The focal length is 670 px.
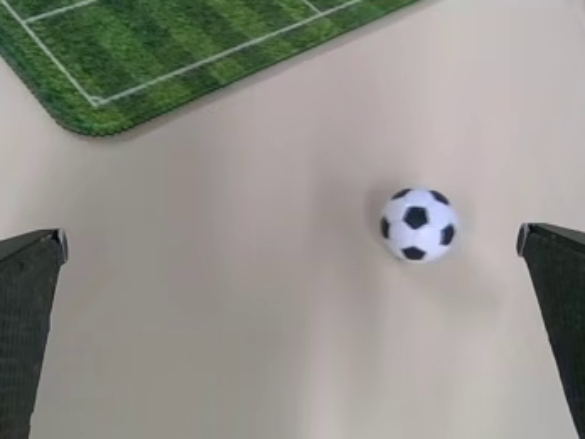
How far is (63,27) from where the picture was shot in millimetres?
231

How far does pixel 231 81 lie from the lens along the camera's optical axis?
0.757 ft

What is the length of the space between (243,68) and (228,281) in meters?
0.09

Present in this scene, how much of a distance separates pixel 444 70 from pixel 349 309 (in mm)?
119

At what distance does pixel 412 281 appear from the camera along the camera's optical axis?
19.8cm

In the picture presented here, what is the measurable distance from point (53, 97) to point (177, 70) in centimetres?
4.3

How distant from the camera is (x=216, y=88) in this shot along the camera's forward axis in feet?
0.75

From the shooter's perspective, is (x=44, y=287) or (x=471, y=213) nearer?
(x=44, y=287)

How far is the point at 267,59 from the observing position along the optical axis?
241mm

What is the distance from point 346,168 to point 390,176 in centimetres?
1.5

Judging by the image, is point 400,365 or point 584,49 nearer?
point 400,365

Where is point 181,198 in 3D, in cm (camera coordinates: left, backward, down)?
(3.3, -19.9, -0.6)

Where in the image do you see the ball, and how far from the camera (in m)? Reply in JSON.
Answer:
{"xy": [417, 227], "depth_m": 0.187}

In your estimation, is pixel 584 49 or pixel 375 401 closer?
pixel 375 401

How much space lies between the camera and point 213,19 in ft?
0.82

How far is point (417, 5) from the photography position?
284 mm

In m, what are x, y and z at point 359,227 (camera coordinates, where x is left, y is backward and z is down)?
(-0.020, -0.205, 0.002)

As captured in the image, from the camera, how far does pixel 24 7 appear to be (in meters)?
0.23
